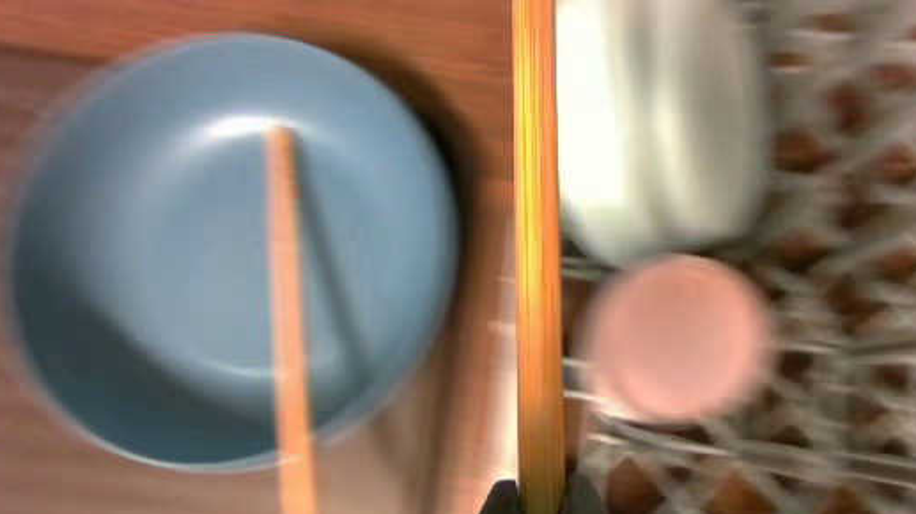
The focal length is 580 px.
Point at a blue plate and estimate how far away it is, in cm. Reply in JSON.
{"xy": [137, 272], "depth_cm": 29.8}
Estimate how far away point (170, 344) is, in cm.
29.5
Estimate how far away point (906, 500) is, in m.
0.281
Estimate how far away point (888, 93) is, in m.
0.309
